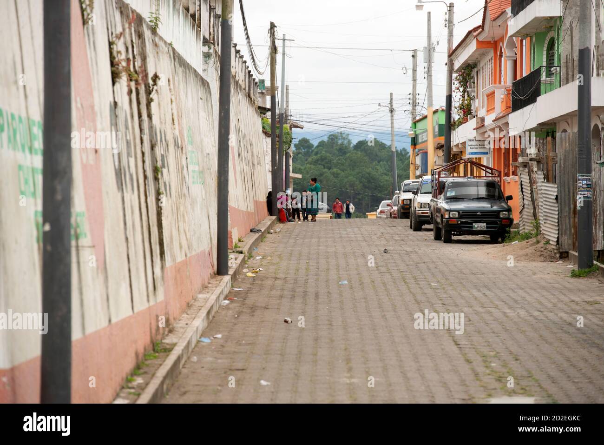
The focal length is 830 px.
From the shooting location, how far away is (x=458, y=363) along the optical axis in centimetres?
809

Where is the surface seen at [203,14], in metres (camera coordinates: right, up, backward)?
(-2.01, 4.27, -16.92)

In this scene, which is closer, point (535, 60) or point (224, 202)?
point (224, 202)

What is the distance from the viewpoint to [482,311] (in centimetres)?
1130

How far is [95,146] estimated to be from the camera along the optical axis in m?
6.31

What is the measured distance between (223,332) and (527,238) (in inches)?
503

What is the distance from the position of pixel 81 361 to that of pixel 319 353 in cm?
361

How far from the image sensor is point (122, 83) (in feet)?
24.9

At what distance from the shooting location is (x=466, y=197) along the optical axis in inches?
932

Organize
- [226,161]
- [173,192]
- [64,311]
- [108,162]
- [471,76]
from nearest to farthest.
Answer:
[64,311] → [108,162] → [173,192] → [226,161] → [471,76]

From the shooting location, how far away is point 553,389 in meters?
7.07

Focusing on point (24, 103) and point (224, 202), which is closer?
point (24, 103)

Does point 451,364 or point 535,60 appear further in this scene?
point 535,60

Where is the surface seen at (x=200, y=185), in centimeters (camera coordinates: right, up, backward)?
(-154, 56, -1252)

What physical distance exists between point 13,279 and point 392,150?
59.3 metres

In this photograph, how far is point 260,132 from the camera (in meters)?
36.8

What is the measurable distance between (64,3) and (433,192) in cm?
2357

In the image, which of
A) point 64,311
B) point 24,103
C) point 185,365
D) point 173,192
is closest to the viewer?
point 64,311

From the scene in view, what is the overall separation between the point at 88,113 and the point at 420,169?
61.6 metres

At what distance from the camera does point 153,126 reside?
351 inches

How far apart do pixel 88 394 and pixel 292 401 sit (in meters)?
1.84

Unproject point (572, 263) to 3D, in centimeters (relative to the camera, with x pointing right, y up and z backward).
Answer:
(556, -84, -1698)

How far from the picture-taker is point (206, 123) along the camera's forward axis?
47.1ft
